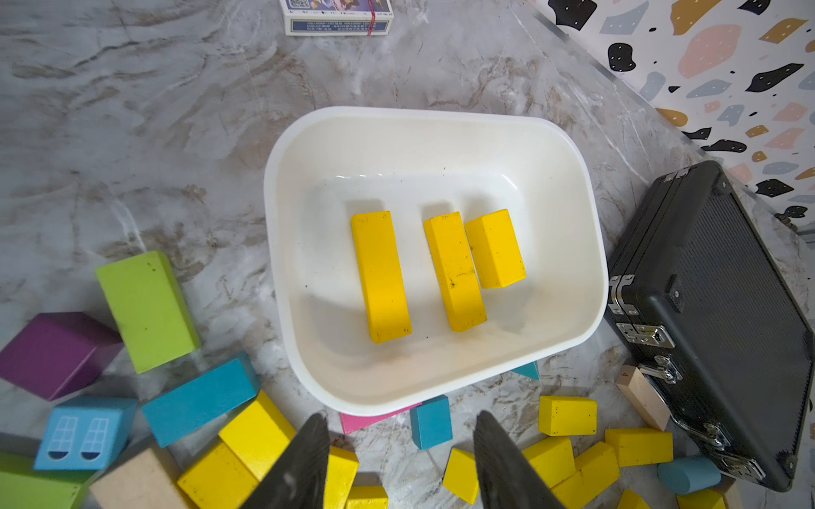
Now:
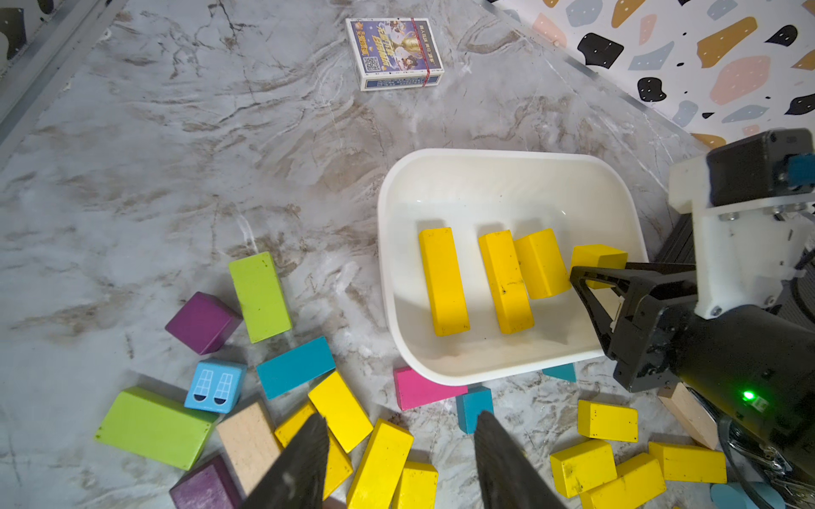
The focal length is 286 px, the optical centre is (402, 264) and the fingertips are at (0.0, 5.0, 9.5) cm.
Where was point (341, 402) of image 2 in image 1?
[264, 437]
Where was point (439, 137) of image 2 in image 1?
[389, 101]
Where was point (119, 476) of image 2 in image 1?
out of view
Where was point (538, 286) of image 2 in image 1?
[491, 274]
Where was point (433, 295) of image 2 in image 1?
[367, 293]
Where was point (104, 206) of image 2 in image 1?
out of view
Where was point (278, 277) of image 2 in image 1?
[176, 282]
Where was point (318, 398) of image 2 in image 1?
[231, 435]
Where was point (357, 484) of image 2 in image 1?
out of view
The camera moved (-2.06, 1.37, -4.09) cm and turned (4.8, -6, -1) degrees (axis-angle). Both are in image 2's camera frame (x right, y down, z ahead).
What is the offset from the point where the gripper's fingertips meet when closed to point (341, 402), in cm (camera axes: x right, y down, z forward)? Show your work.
In image 1: (264, 437)
Lens distortion: small
Corrected for the turn = (264, 437) rotated by (-4.8, 6, 1) degrees = (290, 460)
Parallax in y = 460 - 402 = 58 px
Pixels from centre = 460 - 264 = 196 px
Depth = (focal length * move down - pixels from centre * move ahead) / parallax = (286 * 1.37 - 196 * (-4.09)) / 58 = (391.82 - (-801.64)) / 58 = 1193.46 / 58 = 20.6 cm
Right of the camera ~ -4.4 cm
Down from the camera ~ 9.2 cm
Offset = (right, down, depth) - fingertips = (-4.4, 9.2, 20.6) - (0.0, 5.0, 9.5) = (-4.4, 4.2, 11.1) cm
Would closing now pinch that exact spot? no
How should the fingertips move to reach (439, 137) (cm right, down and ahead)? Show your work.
In image 1: (389, 101)
Lens distortion: small
Corrected for the turn = (389, 101) rotated by (-4.8, 6, 1) degrees = (421, 131)
Parallax in x = 421 - 439 = -18 px
Pixels from centre = 421 - 402 = 19 px
Depth = (focal length * move right - pixels from centre * move ahead) / parallax = (286 * (-2.06) - 19 * (-4.09)) / (-18) = (-589.16 - (-77.71)) / (-18) = -511.45 / (-18) = 28.4 cm
Right of the camera ~ 3.7 cm
Down from the camera ~ -11.9 cm
Offset = (right, down, depth) - fingertips = (3.7, -11.9, 28.4) - (0.0, 5.0, 9.5) = (3.7, -16.9, 18.9) cm
Would closing now pinch that exact spot? no
